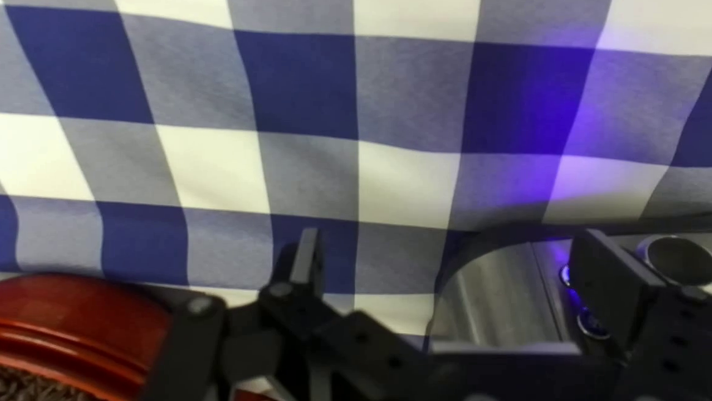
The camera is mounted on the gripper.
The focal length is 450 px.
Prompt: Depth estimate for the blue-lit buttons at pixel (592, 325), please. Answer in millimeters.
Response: I'd say 147 millimeters.

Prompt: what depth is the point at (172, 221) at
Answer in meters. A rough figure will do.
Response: I'd say 0.21 meters.

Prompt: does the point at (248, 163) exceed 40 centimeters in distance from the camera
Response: No

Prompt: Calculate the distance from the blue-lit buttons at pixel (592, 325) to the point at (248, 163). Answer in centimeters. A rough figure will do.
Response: Around 14 centimeters.

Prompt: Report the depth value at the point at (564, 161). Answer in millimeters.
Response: Looks like 175 millimeters.

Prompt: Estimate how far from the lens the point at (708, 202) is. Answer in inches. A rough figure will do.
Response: About 7 inches.

